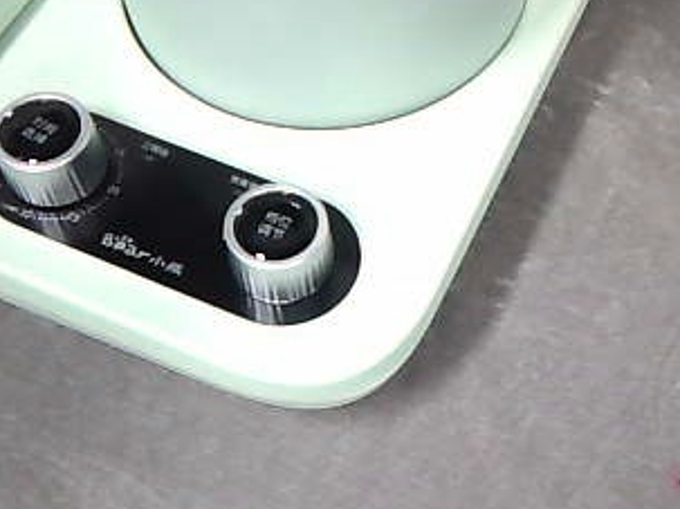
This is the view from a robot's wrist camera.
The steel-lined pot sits 31 centimeters from the camera.
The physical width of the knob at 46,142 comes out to 3 centimeters.
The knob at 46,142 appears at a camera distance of 32 centimeters.
